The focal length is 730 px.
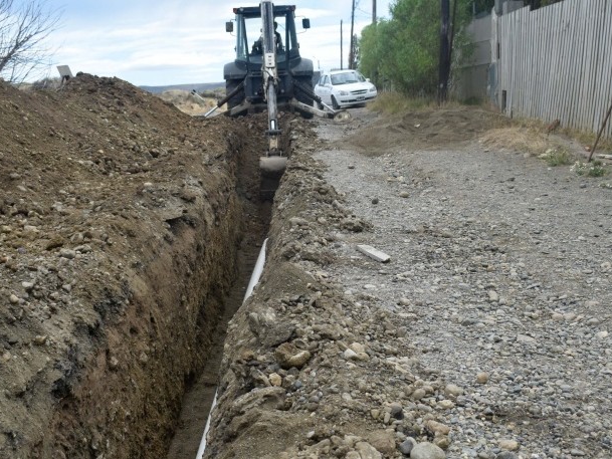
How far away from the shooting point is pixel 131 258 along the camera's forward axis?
6.33 metres

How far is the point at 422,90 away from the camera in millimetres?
21370

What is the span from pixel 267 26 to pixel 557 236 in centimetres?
935

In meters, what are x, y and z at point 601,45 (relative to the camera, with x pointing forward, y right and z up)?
(11.12, 4.53, 2.82)

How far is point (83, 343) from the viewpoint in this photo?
501cm

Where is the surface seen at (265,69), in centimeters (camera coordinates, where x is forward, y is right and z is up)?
(1433, -79, 313)

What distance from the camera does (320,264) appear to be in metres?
6.29

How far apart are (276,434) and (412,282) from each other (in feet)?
8.33

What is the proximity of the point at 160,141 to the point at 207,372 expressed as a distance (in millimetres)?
5458

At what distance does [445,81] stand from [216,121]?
666 centimetres

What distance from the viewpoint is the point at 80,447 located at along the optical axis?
185 inches

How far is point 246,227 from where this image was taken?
39.9 feet

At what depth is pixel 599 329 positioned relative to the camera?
4.65 metres

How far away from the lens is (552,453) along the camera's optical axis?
331 centimetres

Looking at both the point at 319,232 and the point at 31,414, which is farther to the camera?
the point at 319,232

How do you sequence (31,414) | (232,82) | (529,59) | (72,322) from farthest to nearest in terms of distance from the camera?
(232,82), (529,59), (72,322), (31,414)

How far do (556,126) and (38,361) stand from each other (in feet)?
34.5

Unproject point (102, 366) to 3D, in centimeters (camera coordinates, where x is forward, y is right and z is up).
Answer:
(516, -143, -96)

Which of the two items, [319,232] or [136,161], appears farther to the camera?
[136,161]

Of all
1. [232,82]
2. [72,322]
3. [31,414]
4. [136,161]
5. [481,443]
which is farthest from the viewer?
[232,82]

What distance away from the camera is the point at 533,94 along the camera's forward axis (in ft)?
47.2

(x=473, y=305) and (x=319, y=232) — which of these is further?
(x=319, y=232)

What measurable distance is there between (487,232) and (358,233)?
1.29m
